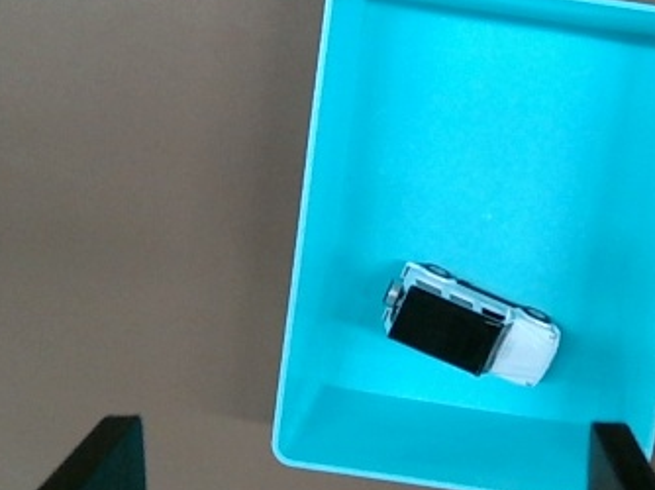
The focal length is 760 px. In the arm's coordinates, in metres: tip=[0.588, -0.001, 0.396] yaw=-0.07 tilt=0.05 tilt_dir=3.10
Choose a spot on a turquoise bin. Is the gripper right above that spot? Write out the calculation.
Turquoise bin: at (516, 138)
Going straight down, the gripper lands at: (425, 192)
Gap right in the picture ≈ 0.059 m
Gap up in the picture ≈ 0.035 m
Picture right, in the arm's axes = (cos(yaw), sin(yaw)) = (cos(-0.07), sin(-0.07)) = (0.998, -0.070)
Picture up, in the arm's axes = (-sin(yaw), cos(yaw)) = (0.070, 0.998)
Move = gap right × picture right + gap up × picture up = 0.059 × (0.998, -0.070) + 0.035 × (0.070, 0.998) = (0.061, 0.031) m
Target = tip + move = (0.588, -0.001) + (0.061, 0.031) = (0.649, 0.030) m
Length of the move = √(0.061² + 0.031²) = 0.068 m
Lined up (within 0.02 m)? 0.068 ≥ 0.02, so no
